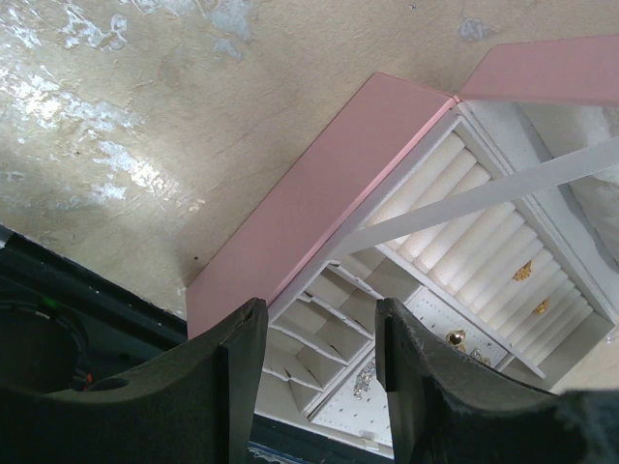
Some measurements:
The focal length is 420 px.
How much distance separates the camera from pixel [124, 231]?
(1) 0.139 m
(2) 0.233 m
(2)
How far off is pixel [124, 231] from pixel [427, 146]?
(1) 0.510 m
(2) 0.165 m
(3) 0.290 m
(2)
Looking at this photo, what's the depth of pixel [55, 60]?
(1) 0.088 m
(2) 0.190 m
(2)
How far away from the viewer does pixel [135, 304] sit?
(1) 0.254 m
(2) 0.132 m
(1)
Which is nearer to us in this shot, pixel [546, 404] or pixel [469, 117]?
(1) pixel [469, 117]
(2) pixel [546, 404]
(2)
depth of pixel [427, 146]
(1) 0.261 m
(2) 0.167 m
(2)
